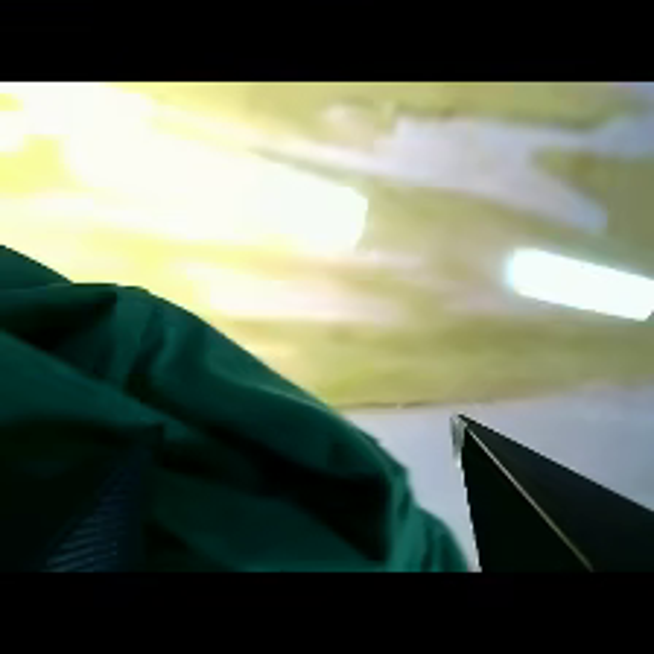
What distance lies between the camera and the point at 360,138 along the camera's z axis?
0.285m

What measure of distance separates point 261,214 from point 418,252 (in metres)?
0.080

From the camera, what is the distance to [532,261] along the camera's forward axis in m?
0.348

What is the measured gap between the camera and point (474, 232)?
32.6 centimetres

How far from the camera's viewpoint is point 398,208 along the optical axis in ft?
0.988

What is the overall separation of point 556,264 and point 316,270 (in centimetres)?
14.3

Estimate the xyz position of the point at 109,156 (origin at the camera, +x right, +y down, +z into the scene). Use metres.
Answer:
(-0.066, -0.062, 0.237)

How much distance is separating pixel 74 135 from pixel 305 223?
0.304 ft

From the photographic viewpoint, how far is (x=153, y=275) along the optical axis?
253 millimetres

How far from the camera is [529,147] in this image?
33.4 centimetres

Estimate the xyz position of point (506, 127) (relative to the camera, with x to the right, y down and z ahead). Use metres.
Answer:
(0.093, -0.098, 0.324)

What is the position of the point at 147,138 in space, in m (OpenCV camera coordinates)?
(-0.054, -0.069, 0.242)

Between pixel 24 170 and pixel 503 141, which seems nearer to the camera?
pixel 24 170

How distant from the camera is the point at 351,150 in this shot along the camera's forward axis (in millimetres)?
284

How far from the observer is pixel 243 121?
258 mm

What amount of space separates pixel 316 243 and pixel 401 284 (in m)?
0.048

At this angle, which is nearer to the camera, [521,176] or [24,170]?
[24,170]

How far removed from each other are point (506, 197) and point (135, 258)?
180mm

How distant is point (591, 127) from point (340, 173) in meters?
0.152

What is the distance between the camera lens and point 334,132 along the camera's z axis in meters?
0.278
